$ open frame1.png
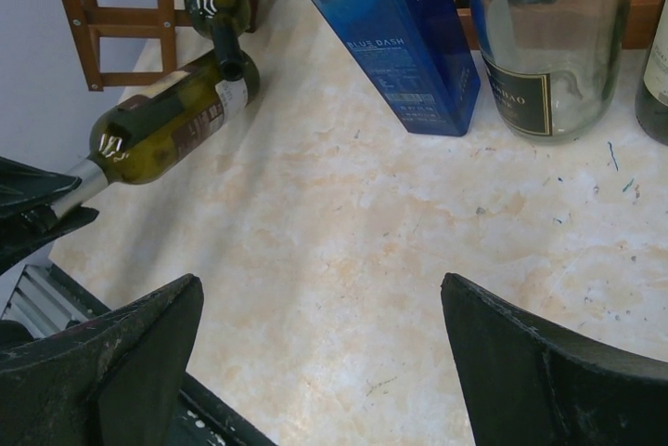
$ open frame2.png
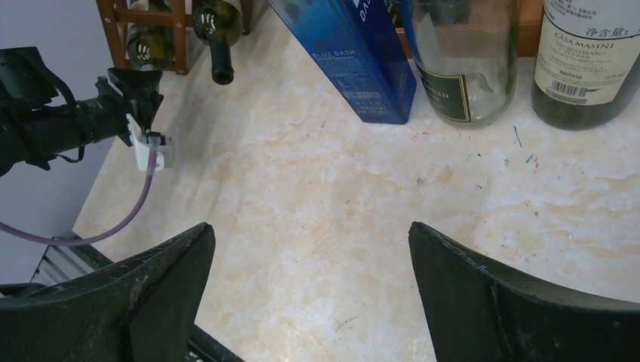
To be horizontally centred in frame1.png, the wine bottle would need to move right.
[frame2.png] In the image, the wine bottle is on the left.
